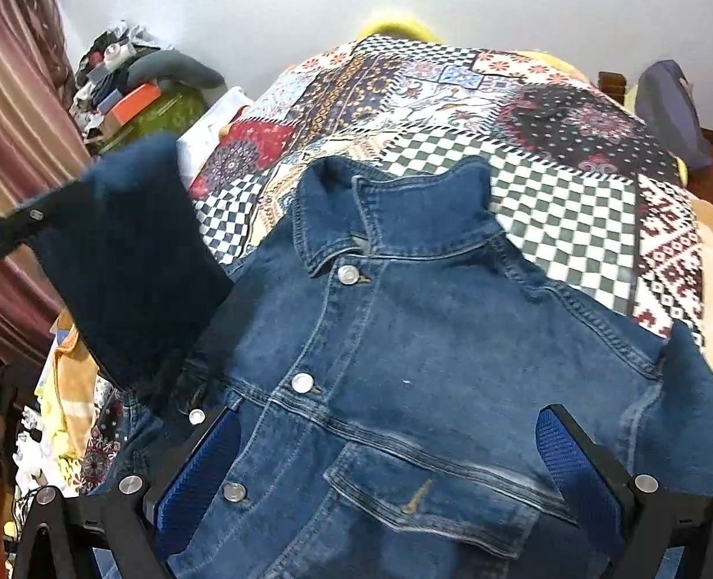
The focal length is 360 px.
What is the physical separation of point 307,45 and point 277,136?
1.059m

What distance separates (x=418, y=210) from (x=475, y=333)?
0.378 ft

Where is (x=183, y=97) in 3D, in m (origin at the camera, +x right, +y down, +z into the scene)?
(-0.877, -0.954, 1.434)

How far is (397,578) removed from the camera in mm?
145

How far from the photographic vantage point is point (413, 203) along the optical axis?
300 mm

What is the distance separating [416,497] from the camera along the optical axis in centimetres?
18.3

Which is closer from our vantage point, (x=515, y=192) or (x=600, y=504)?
(x=600, y=504)

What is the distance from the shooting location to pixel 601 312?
0.713ft

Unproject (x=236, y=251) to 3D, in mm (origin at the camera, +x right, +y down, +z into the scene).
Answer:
(-165, -52, 468)

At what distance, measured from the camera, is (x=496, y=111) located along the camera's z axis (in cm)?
39.0

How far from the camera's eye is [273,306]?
333 mm

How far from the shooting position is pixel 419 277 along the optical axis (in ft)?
0.925

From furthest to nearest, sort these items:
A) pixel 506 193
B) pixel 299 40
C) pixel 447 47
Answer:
pixel 299 40
pixel 447 47
pixel 506 193

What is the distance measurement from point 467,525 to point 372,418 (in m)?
0.103

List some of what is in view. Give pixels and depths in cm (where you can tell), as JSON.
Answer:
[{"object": "patchwork bedspread", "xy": [499, 105], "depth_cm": 40.1}, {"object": "dark bag", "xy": [672, 110]}, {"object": "blue denim jacket", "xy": [417, 352], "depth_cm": 25.9}]

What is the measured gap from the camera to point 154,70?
3.930 feet

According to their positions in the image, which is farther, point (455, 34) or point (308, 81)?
point (455, 34)

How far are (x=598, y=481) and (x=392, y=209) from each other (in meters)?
0.273
